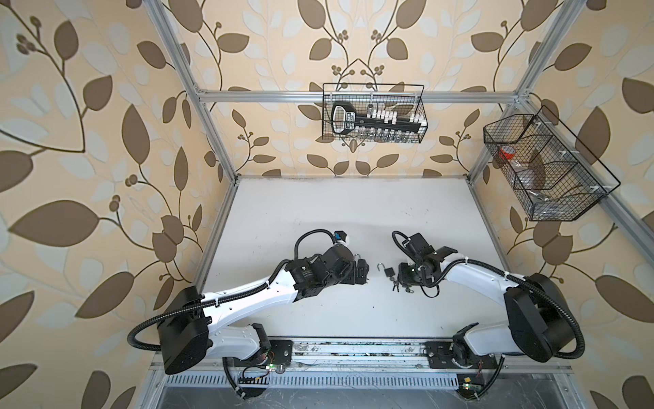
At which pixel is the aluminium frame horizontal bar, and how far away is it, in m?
(204, 96), 0.929 m
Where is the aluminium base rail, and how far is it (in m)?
(315, 364), 0.739 m
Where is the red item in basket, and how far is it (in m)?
(505, 151), 0.888 m
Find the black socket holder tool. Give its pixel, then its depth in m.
(386, 125), 0.836 m
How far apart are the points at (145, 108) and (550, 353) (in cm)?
109.5
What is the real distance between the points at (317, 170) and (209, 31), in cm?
66.3
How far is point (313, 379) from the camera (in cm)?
71.7
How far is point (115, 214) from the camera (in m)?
0.62
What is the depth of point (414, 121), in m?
0.84
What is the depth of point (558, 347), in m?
0.42
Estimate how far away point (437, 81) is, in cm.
90.6
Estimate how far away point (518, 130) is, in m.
0.87
